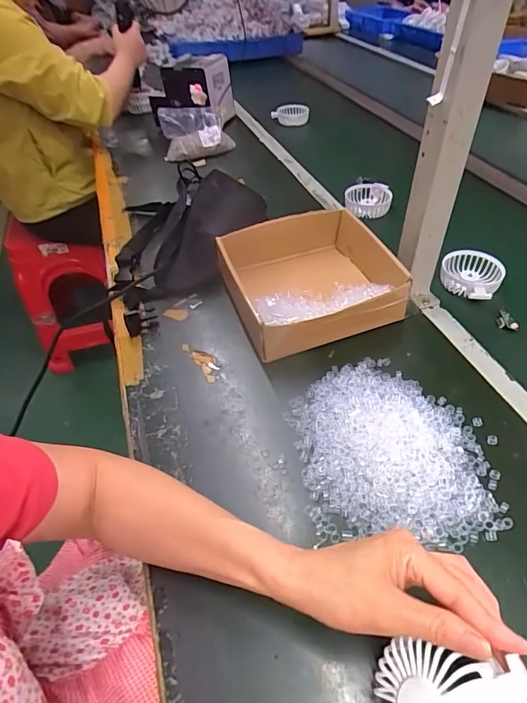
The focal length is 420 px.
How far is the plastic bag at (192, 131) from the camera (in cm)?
98.7
